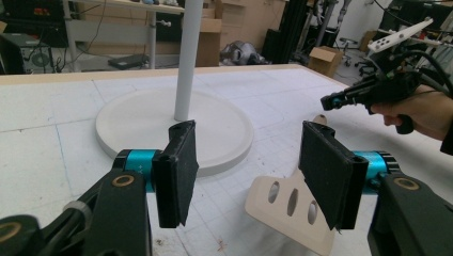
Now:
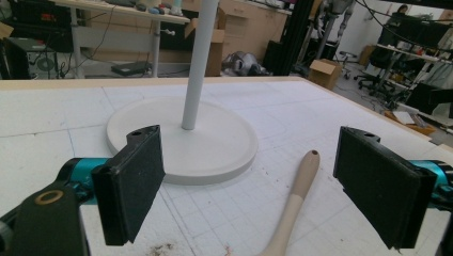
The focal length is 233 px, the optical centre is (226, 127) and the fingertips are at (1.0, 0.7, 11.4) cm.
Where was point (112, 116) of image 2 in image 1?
[102, 110]
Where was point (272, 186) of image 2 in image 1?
[269, 176]
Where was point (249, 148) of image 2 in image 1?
[244, 138]
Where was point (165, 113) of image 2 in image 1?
[156, 105]
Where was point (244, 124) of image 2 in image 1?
[239, 113]
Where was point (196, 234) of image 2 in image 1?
[187, 228]
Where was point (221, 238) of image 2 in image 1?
[214, 232]
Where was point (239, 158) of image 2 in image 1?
[234, 149]
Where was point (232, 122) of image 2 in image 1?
[227, 112]
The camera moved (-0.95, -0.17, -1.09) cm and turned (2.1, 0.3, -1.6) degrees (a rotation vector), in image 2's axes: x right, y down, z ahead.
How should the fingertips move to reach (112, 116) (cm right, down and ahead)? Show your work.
Match in image 1: (102, 110)
Lens distortion: small
With the camera's turn undone = (102, 110) rotated by (-2.1, -0.3, 1.6) degrees = (101, 115)
Shift in x = 101 - 112 = -11 px
Pixels from centre = 101 - 226 = -125 px
Depth = (focal length · move right - pixels from centre · move ahead) / shift = (233 · (-0.95) - (-125) · (-1.09)) / (-11) = (-221.35 - 136.25) / (-11) = -357.6 / (-11) = 32.5 cm
Right of the camera = (x - centre x) · depth / focal length = (112 - 226) · 32.5 / 233 = -15.9 cm
Down from the camera = (y - centre y) · depth / focal length = (116 - 127) · 32.5 / 233 = -1.5 cm
Offset = (right, down, depth) - fingertips = (-15.9, -1.5, 32.5) - (1.0, 0.7, 11.4) = (-16.9, -2.2, 21.1) cm
Would the fingertips close on that exact spot? no
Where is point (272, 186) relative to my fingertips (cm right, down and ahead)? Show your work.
Match in image 1: (269, 176)
Lens distortion: small
With the camera's turn undone = (269, 176) rotated by (-2.1, -0.3, 1.6) degrees = (267, 186)
Shift in x = 267 - 272 = -5 px, too small to triangulate
Depth by eye ≈ 28.1 cm
Right of the camera = (x - centre x) · depth / focal length = (272 - 226) · 28.1 / 233 = 5.5 cm
Down from the camera = (y - centre y) · depth / focal length = (186 - 127) · 28.1 / 233 = 7.1 cm
Offset = (right, down, depth) - fingertips = (5.5, 7.1, 28.1) - (1.0, 0.7, 11.4) = (4.5, 6.4, 16.7) cm
Would the fingertips close on that exact spot? no
